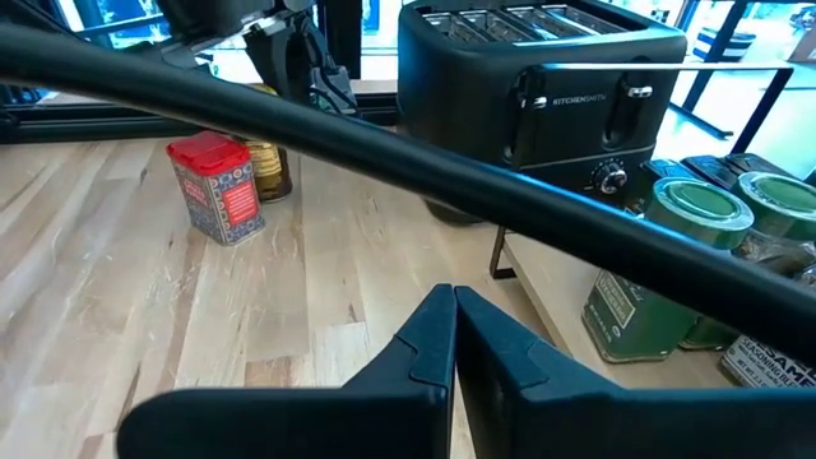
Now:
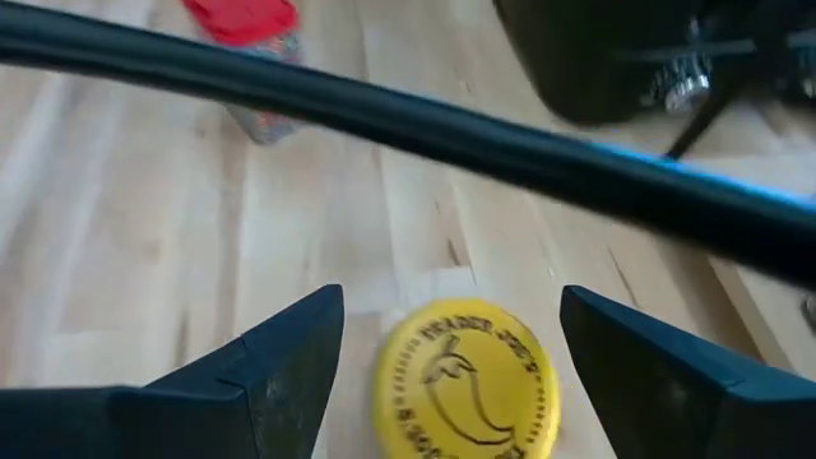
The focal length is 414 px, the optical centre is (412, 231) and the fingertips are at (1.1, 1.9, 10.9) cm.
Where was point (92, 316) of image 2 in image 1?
[64, 372]
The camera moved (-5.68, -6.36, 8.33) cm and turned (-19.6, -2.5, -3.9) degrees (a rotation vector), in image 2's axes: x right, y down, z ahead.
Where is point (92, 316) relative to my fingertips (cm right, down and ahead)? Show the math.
Match in image 1: (64, 372)
Lens distortion: small
Corrected for the turn = (64, 372) rotated by (19.6, 2.5, 3.9) degrees = (104, 202)
Parallax in y = 202 - 316 = -114 px
Pixels from centre = 202 - 231 = -29 px
Depth = (focal length * move down - pixels from centre * move ahead) / parallax = (414 * (-6.36) - (-29) * 8.33) / (-114) = (-2633.04 - (-241.57)) / (-114) = -2391.47 / (-114) = 21.0 cm
Right of the camera: about -16.5 cm
Down from the camera: about 4.4 cm
From the fingertips = (right, down, depth) - fingertips = (-16.5, 4.4, 21.0) - (1.1, 1.9, 10.9) = (-17.6, 2.5, 10.1) cm
Between the fingers? no
